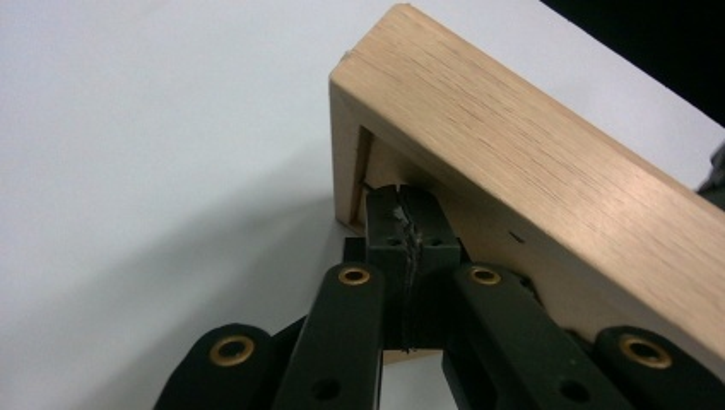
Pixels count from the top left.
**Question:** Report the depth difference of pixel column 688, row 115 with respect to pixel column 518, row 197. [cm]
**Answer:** 30.0cm

